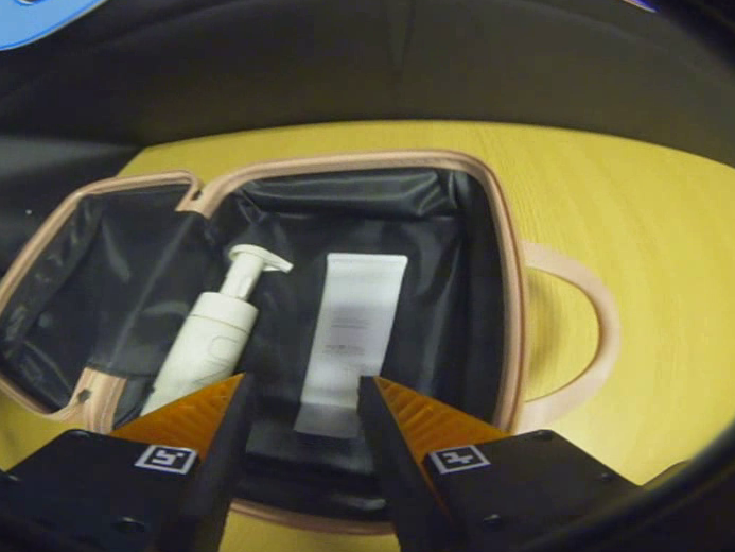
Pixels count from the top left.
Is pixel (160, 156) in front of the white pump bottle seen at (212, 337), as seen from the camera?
No
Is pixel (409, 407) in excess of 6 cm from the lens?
Yes
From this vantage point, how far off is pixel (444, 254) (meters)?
0.237
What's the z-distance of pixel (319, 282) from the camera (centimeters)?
23.6
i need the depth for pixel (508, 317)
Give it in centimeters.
16.0
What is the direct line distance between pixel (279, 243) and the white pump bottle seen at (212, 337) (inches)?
4.3
